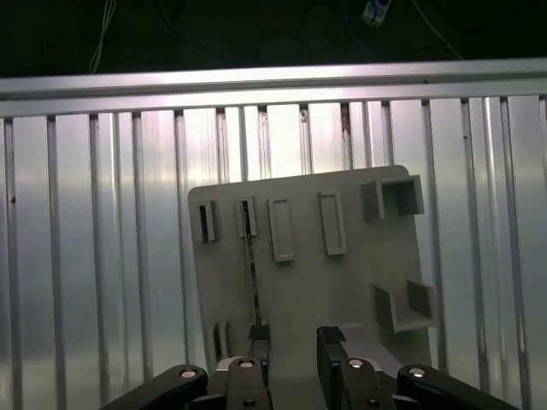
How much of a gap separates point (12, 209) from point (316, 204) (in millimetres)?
285

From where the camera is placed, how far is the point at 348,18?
3.780ft

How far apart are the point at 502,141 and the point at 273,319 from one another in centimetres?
28.0

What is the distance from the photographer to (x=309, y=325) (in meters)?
0.308

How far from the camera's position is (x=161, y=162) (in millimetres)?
319

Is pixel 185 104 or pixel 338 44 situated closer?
pixel 185 104

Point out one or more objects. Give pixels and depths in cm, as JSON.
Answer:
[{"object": "green stick", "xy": [254, 283], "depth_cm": 30.7}, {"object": "grey plate", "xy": [299, 291], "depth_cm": 30.9}]

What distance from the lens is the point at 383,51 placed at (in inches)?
45.40

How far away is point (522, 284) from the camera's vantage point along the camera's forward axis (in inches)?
12.78

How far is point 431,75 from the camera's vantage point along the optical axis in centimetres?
32.7

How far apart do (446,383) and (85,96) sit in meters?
0.359

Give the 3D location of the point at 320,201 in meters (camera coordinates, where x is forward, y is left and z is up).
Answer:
(0.304, -0.044, 0.008)

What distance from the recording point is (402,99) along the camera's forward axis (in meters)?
0.328

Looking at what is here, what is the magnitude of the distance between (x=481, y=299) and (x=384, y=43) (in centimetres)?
107.8

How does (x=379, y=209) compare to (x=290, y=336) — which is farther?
(x=290, y=336)

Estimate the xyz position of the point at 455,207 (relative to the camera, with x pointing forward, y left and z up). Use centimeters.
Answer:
(32.6, -17.8, 0.2)

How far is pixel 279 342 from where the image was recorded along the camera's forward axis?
307 mm
